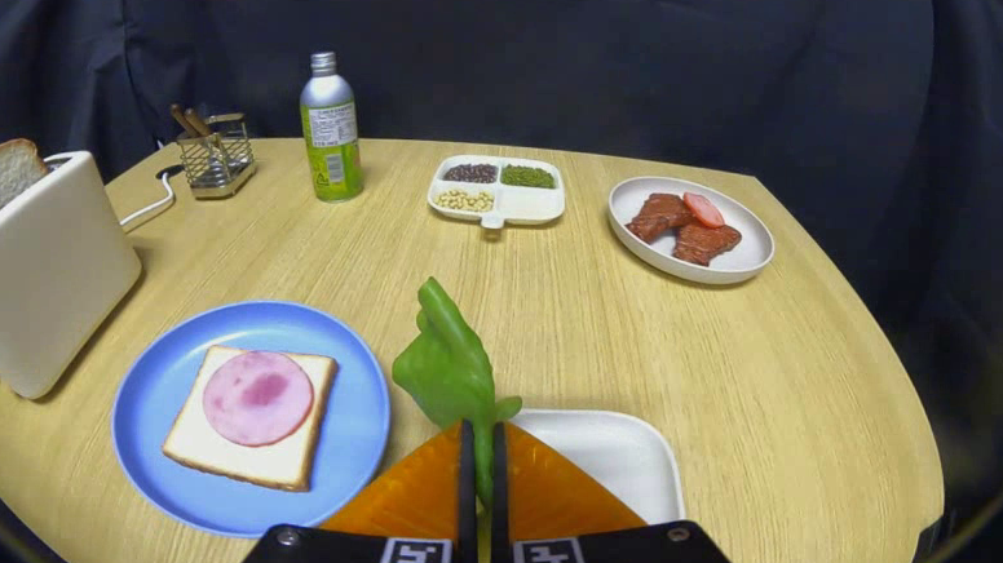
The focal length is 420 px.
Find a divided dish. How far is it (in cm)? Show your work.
Position in the image: (500, 190)
Opposite edges: (428, 188), (565, 198)
Apparent span = √((565 − 428)² + (198 − 188)²) = 137 px
True span ≈ 16.3 cm
Distance = focal length × true span ÷ apparent span = 420 × 16.3 ÷ 137 = 50.0 cm
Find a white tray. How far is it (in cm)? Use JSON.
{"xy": [636, 459], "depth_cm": 22.5}
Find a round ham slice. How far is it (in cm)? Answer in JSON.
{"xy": [257, 398], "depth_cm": 22.7}
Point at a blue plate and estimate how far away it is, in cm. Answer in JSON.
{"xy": [164, 420], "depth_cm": 20.8}
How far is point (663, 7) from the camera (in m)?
0.518
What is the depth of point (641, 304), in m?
0.362
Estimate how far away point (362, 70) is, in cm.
68.4
